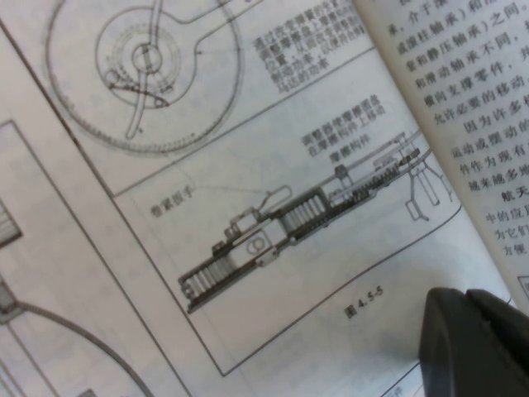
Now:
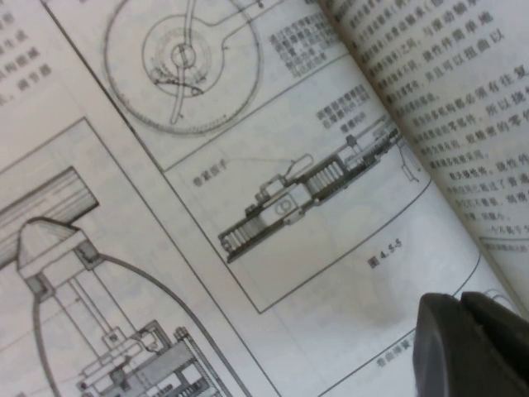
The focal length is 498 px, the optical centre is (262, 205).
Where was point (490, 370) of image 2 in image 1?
on the gripper
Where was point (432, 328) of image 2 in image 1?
on the gripper
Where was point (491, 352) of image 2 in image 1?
on the gripper
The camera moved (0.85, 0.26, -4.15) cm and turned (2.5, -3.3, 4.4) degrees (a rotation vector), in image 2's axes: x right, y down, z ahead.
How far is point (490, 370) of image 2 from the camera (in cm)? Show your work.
In image 1: it moves with the camera, so can't triangulate
Depth by eye ~ 7.8 cm
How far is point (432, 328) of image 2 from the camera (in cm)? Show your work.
In image 1: it moves with the camera, so can't triangulate
Depth by eye ~ 9.4 cm
